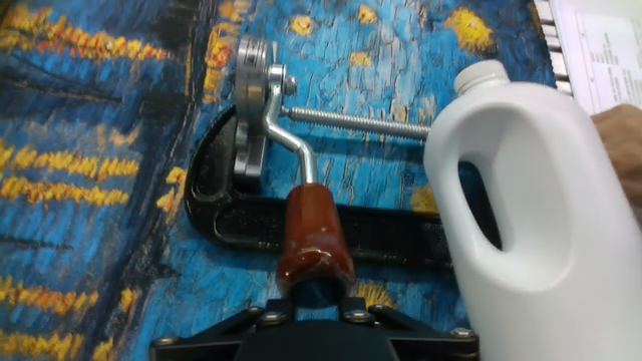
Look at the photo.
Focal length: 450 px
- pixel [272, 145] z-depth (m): 0.424
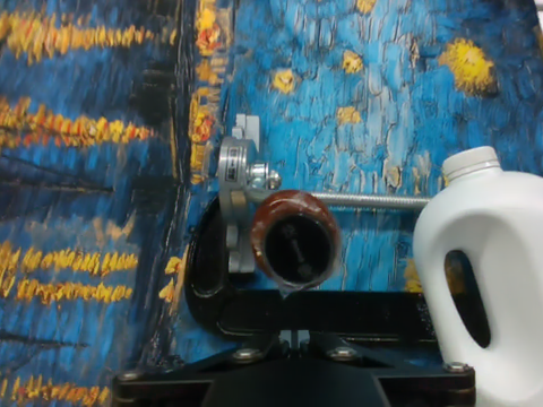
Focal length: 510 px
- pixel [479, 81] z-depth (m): 0.499
